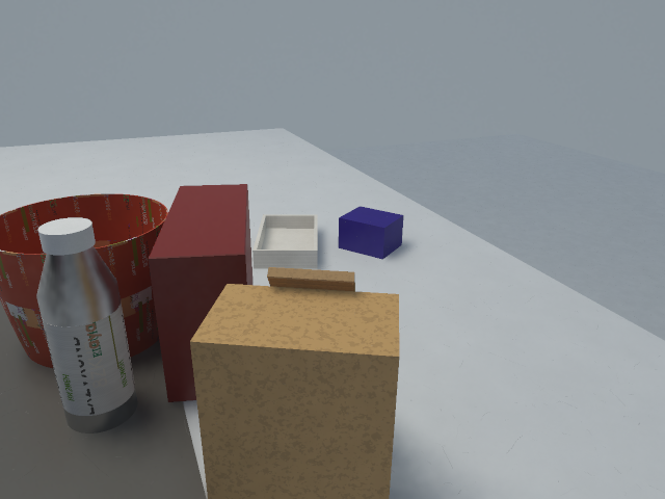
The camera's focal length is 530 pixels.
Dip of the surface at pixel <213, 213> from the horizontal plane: 0 deg
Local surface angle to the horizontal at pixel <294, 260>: 90 deg
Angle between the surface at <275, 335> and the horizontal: 0 deg
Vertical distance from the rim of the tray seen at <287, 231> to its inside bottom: 1.8 cm
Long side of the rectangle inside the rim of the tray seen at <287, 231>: 11.3 cm
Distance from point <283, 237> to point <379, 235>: 13.3 cm
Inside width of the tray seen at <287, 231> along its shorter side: 6.4 cm
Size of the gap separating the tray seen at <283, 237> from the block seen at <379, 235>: 2.6 cm
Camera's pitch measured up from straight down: 67 deg
